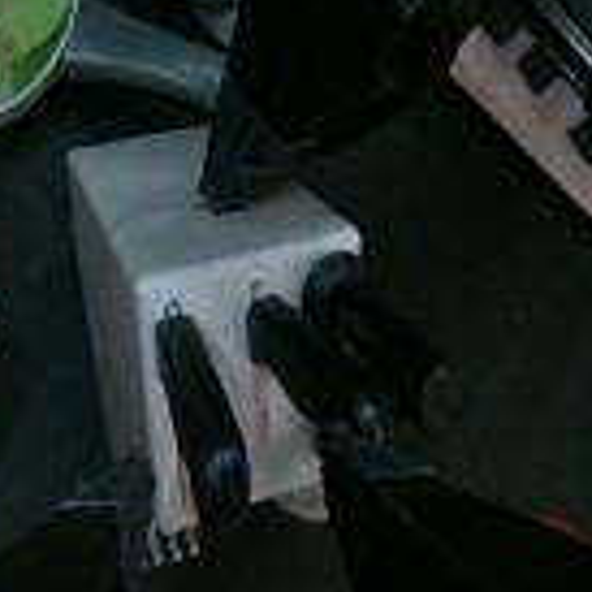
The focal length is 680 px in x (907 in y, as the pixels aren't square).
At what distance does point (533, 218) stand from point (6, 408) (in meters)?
0.289

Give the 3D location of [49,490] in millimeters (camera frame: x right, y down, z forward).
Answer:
(-109, 64, 286)

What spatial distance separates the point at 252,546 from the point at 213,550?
0.061 ft

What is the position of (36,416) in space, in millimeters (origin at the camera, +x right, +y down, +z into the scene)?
(-115, 40, 289)

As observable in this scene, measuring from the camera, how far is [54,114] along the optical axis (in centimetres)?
31.5

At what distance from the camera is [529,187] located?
39.7 centimetres

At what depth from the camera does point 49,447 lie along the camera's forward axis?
28.9 cm

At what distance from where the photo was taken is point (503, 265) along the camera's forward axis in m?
0.383

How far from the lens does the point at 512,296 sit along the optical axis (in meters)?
0.382

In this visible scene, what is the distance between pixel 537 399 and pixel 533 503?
42 millimetres

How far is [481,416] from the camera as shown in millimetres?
364

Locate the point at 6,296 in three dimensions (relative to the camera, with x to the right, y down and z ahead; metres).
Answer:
(-0.130, 0.000, 0.294)

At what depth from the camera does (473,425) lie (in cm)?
36.1

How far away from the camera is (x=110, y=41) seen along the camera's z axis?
0.310 metres

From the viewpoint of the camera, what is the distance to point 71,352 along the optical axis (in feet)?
0.982
